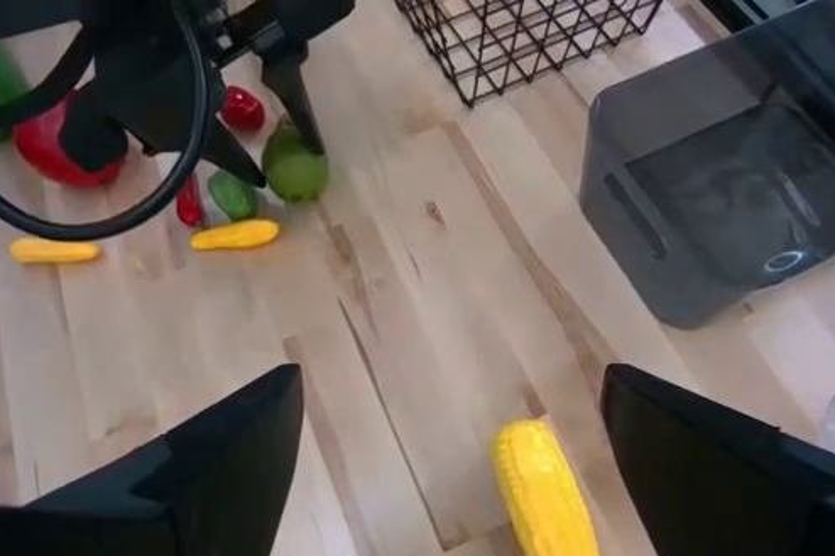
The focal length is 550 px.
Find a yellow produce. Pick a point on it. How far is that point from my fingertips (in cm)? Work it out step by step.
Where the fingertips would meet: pixel (468, 394), depth ≈ 10.9 cm
Yellow produce: pixel (548, 511), depth ≈ 27.4 cm
Ahead = object depth - fingertip depth = 27.4 - 10.9 = 16.5 cm
Right of the fingertips ≈ 5.6 cm
Down from the fingertips ≈ 8.6 cm
Distance = sqrt(ahead^2 + right^2 + down^2) = sqrt(16.5^2 + 5.6^2 + 8.6^2) = 19.4 cm
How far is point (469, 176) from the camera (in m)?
0.393
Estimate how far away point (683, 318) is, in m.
0.321
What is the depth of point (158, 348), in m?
0.359
